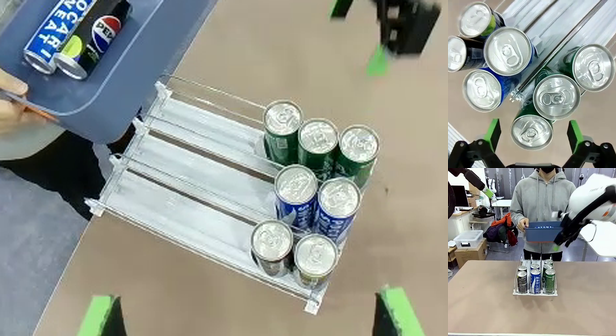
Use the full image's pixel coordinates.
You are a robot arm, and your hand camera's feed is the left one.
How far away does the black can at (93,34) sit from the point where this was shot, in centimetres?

55.5 cm

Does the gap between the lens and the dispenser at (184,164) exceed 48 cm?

yes

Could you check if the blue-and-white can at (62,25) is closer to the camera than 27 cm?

no

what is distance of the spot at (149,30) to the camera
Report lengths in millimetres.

511 mm

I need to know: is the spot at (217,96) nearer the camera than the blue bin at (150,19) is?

no

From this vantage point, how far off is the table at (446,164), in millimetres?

695 mm

